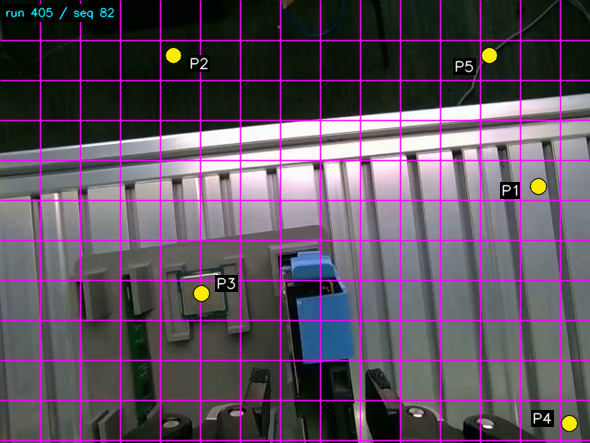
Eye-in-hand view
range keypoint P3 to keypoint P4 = 0.32 meters
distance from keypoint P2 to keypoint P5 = 1.00 meters
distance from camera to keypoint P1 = 0.31 meters
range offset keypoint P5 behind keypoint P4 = 0.85 meters
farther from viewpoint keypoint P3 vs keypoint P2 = keypoint P2
